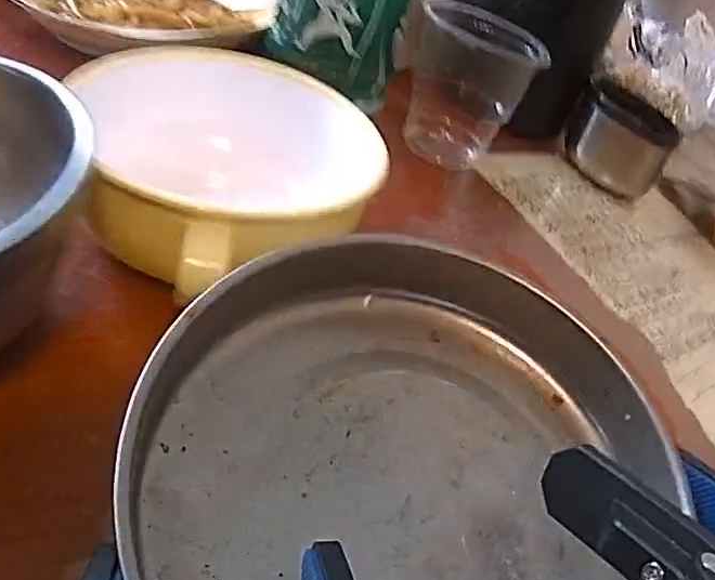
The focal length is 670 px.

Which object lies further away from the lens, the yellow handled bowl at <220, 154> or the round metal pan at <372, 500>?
the yellow handled bowl
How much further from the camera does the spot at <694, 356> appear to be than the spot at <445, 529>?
around 153mm
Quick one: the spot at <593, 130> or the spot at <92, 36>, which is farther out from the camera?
the spot at <593, 130>
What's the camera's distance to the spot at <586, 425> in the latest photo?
around 175mm
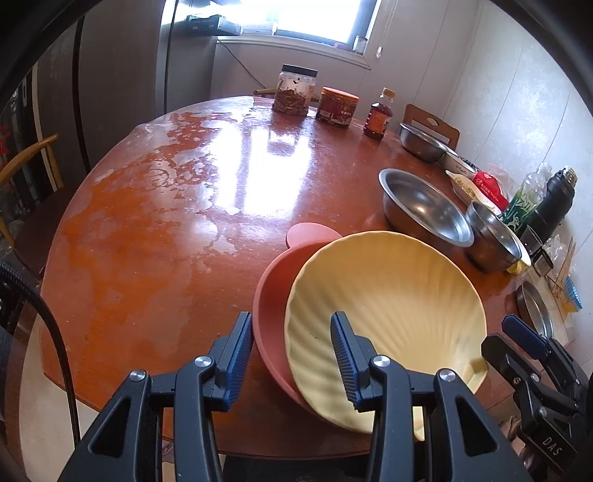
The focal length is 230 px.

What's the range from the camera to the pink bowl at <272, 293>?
around 142mm
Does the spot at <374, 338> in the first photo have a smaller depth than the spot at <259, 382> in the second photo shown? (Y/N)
N
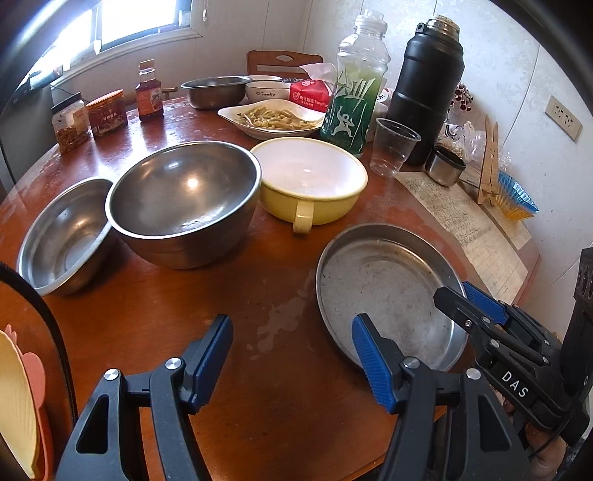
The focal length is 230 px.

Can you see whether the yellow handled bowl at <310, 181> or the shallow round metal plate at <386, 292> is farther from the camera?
the yellow handled bowl
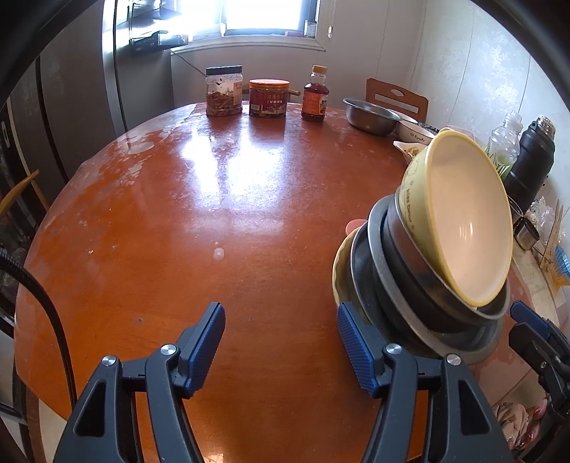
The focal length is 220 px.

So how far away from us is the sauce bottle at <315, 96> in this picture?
around 428mm
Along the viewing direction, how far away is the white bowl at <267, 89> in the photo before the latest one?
around 356mm
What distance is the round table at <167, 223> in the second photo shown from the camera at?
around 184mm
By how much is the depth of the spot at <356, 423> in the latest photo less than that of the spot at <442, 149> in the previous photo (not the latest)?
192mm
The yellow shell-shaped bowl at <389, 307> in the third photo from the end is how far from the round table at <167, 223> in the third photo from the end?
around 202mm
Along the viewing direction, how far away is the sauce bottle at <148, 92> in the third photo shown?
around 310mm
